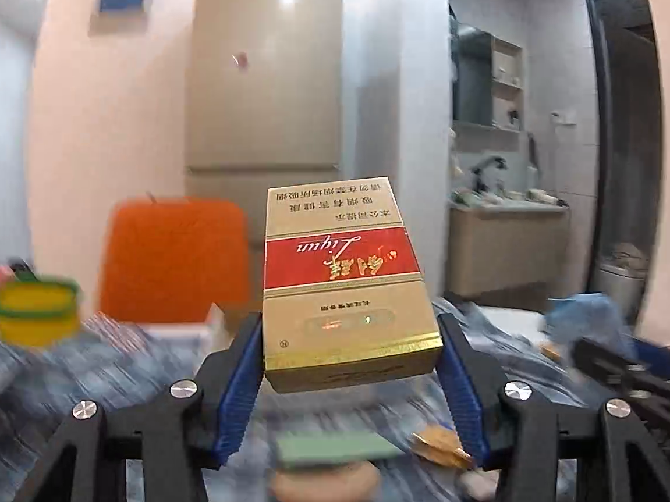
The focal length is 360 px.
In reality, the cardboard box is 54 mm wide.
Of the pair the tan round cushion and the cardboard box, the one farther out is the tan round cushion.
